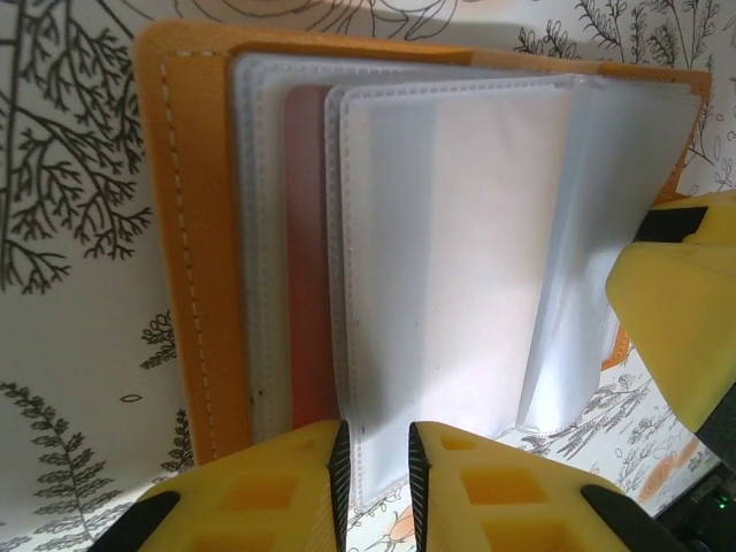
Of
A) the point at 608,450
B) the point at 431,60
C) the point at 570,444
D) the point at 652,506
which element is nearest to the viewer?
the point at 431,60

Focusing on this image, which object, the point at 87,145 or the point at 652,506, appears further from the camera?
the point at 652,506

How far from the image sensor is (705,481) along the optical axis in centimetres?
37.3

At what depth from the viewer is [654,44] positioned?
4.89 inches

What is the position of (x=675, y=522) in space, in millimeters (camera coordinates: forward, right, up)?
(344, 236, -191)

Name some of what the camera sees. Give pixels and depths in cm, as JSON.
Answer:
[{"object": "card holder", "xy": [196, 230], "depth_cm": 6.8}]

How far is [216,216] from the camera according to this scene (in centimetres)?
6.9

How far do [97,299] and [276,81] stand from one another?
0.045 meters

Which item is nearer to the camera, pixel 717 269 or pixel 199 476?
pixel 199 476

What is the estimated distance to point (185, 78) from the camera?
6.0cm

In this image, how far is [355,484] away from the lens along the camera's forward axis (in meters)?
0.105

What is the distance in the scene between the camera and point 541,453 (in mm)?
182

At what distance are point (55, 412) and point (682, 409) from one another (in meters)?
0.119

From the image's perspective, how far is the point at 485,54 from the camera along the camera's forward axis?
0.087 meters

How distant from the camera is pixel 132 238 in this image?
71 mm

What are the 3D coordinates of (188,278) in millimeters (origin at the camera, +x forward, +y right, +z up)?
(71, -29, 0)

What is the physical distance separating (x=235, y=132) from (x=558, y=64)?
7.7 centimetres

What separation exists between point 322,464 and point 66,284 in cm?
4.8
